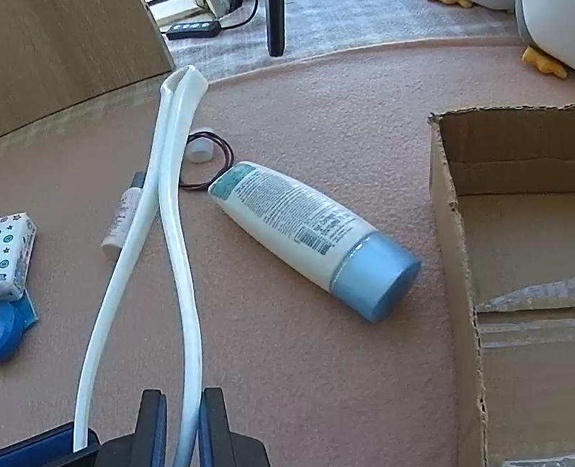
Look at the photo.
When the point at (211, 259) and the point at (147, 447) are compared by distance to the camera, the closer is the point at (147, 447).
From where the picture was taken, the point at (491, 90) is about 31.2 centimeters away.
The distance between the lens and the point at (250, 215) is 25.3 centimeters.
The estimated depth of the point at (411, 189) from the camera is 26.8 centimeters.
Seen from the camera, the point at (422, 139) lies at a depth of 29.3 centimeters.
